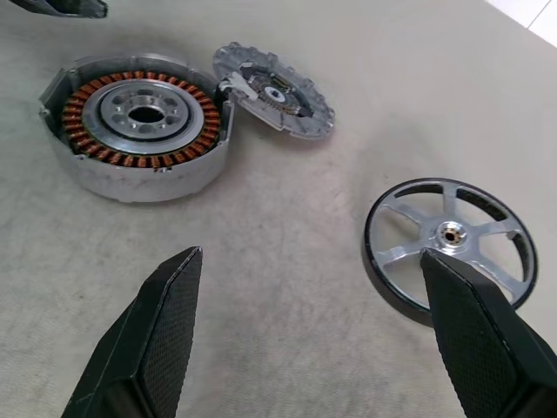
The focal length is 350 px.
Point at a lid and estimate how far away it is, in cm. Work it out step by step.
Pixel: (267, 87)
Edge pixels: (215, 53), (331, 128)
Size in pixels = √((331 − 215)² + (128 − 53)²) = 138 px
True size ≈ 8.6 cm
Distance = focal length × true size / size in pixels = 350 × 8.6 / 138 = 21.8 cm
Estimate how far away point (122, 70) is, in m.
0.192
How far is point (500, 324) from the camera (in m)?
0.068
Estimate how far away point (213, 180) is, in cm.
18.5
